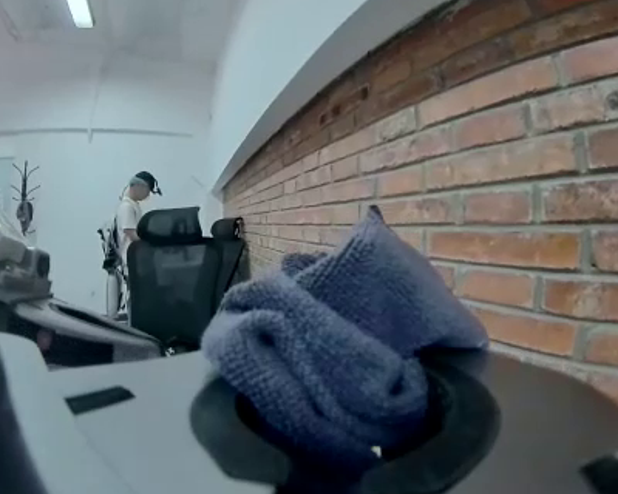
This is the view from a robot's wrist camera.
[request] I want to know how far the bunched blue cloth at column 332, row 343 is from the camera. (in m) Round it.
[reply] 0.07 m
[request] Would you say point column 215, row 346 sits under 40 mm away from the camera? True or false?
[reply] False
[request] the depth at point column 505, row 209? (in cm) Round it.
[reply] 24 cm
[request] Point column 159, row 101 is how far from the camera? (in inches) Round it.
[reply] 92 in
